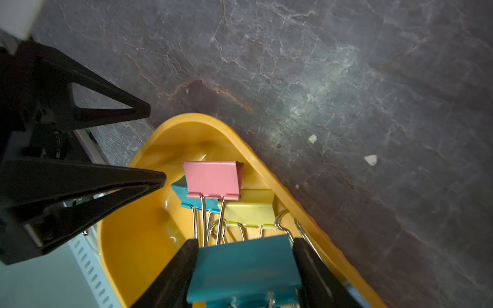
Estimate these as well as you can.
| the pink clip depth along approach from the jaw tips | 0.07 m |
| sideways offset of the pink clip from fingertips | Left: 0.03 m |
